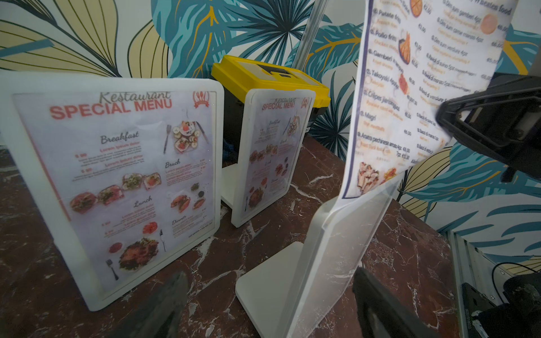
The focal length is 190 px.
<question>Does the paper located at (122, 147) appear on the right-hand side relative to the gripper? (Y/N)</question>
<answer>N</answer>
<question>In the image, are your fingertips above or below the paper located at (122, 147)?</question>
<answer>The fingertips appear below the paper located at (122, 147) in the image.</answer>
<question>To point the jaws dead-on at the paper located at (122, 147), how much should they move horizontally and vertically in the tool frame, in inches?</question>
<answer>You'd move 5.1 in to the left and 1.1 in up.</answer>
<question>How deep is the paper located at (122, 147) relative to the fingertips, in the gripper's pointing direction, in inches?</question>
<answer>The paper located at (122, 147): 3.7 in.</answer>
